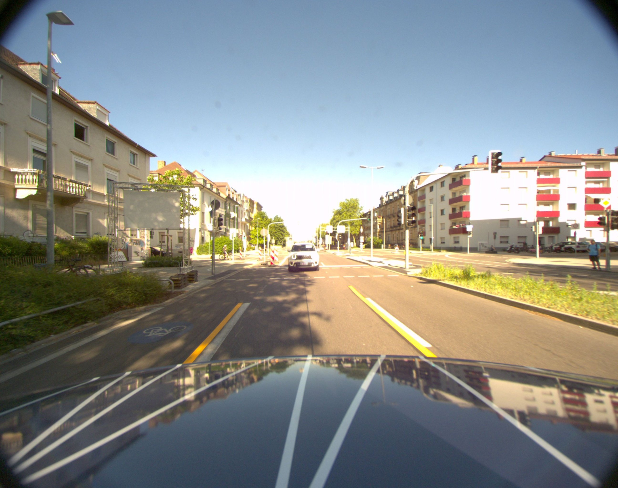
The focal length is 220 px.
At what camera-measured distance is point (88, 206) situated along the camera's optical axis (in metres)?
16.9

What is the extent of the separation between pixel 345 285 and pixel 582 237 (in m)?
52.0

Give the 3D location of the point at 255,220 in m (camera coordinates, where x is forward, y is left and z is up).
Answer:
(69.68, 17.49, 8.48)

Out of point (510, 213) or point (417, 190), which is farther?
point (417, 190)

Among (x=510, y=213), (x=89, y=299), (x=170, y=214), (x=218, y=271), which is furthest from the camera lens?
(x=510, y=213)

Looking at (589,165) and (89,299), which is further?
(589,165)

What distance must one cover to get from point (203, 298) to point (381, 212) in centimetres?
7321

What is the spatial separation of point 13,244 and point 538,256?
43.4 m

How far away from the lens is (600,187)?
121 feet

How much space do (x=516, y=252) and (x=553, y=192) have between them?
1723 cm

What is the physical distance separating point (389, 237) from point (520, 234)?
34.6m

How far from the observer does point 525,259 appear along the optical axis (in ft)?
69.2

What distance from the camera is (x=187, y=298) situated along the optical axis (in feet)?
23.9

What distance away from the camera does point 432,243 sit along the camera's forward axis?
46271mm

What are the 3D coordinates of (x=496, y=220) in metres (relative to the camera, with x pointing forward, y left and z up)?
(36.62, -31.38, 4.34)

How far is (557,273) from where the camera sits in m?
12.3

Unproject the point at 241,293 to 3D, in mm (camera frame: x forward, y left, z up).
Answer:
(7789, 2464, -1682)

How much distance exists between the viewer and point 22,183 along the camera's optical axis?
1286 cm

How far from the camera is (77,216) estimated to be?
1627 cm

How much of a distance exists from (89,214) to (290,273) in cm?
1725

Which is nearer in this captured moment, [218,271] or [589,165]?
[218,271]

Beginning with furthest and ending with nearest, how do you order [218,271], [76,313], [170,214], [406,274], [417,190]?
[417,190]
[218,271]
[406,274]
[170,214]
[76,313]

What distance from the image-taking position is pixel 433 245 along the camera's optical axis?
45.0 meters
